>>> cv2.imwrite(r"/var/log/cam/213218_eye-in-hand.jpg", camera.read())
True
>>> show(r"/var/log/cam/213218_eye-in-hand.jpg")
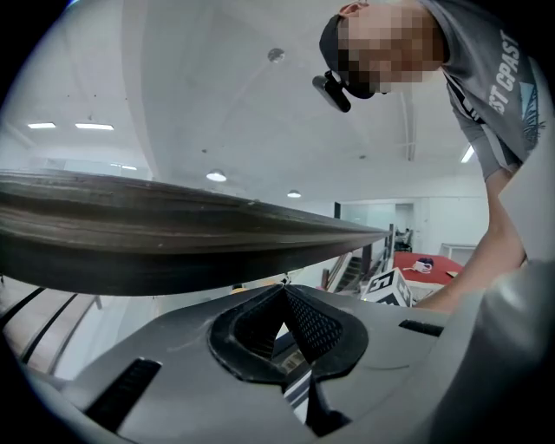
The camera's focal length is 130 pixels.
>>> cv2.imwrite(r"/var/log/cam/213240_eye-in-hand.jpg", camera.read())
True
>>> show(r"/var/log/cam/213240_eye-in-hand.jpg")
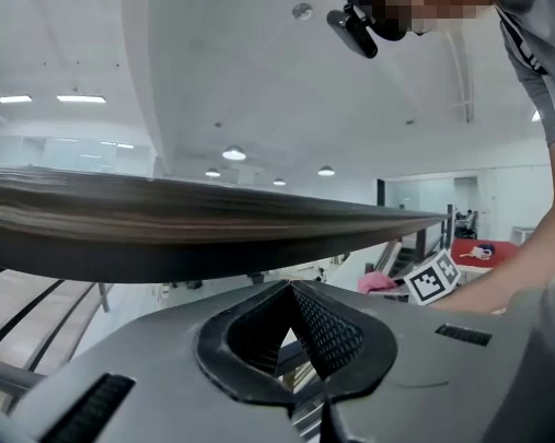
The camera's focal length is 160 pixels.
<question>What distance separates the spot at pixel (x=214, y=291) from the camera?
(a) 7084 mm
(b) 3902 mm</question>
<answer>(a) 7084 mm</answer>
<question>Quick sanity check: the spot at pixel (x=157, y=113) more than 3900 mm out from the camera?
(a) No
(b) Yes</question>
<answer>(a) No</answer>
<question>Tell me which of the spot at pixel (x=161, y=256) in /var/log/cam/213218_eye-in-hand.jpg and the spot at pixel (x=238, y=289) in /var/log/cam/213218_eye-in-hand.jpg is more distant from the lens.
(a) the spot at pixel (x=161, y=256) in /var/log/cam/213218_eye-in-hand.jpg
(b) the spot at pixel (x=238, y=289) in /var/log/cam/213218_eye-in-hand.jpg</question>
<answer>(b) the spot at pixel (x=238, y=289) in /var/log/cam/213218_eye-in-hand.jpg</answer>
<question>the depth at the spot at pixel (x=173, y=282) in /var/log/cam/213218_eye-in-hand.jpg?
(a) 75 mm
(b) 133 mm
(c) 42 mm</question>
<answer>(b) 133 mm</answer>
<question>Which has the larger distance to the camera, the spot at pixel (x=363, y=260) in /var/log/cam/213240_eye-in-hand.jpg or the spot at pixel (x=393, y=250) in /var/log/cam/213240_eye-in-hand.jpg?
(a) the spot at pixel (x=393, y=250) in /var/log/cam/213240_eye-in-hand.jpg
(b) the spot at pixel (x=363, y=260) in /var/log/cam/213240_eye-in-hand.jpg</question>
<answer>(a) the spot at pixel (x=393, y=250) in /var/log/cam/213240_eye-in-hand.jpg</answer>
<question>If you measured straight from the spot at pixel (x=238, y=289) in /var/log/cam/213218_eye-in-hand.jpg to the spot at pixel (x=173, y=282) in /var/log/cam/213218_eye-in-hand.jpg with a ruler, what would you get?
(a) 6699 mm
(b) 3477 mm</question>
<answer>(a) 6699 mm</answer>
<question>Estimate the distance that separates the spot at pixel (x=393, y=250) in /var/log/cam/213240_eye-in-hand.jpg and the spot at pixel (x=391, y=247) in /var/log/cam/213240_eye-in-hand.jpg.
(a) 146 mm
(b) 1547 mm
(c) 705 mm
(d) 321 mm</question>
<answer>(a) 146 mm</answer>
